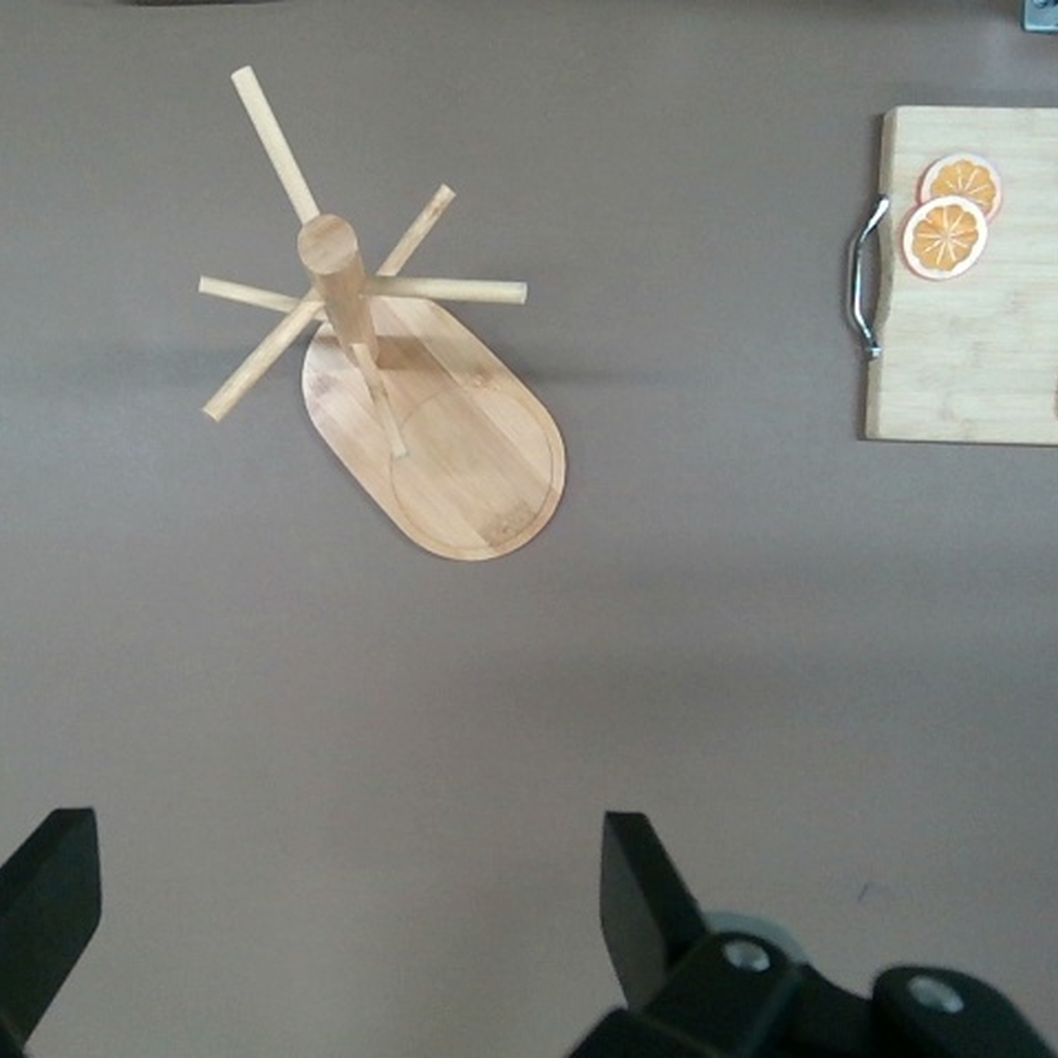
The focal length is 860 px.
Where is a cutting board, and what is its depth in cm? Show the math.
Position in the image: (973, 362)
Endpoints: (982, 441), (988, 108)
Size in the image = sqrt((988 - 982)**2 + (441 - 108)**2) = 333 px
Physical size ~ 23.8 cm
Distance = focal length * physical size / size in the image = 860 * 23.8 / 333 = 61.5 cm
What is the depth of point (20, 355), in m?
0.632
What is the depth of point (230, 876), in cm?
65.9
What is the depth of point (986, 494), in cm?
64.3
